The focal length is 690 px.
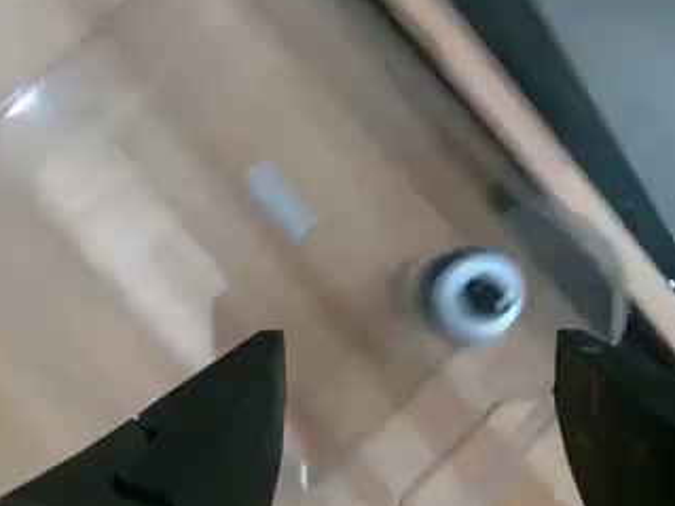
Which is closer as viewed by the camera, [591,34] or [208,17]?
[208,17]

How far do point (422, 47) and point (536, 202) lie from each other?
9.1 centimetres

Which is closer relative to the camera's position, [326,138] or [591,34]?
[326,138]

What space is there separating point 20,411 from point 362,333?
0.159 metres

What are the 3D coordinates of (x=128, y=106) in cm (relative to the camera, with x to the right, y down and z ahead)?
(-9.7, -6.8, 32.4)

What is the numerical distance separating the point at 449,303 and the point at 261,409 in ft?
0.499

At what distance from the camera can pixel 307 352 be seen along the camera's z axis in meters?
0.323

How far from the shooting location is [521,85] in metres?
0.664

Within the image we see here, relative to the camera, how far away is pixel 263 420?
89 mm

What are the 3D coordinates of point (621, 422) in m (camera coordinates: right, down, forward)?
(0.034, 0.020, 0.082)

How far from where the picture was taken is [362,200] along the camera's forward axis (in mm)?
326

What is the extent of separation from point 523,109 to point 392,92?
0.208 ft

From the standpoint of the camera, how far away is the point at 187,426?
2.86 inches

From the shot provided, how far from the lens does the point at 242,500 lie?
0.082 m

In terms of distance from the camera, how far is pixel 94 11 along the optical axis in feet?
1.067

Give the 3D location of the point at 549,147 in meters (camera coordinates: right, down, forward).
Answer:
(0.101, -0.051, 0.325)

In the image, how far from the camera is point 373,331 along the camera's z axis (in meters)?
0.324

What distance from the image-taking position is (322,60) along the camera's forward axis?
0.328 m

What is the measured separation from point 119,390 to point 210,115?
0.438 feet

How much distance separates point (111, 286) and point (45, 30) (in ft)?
0.405
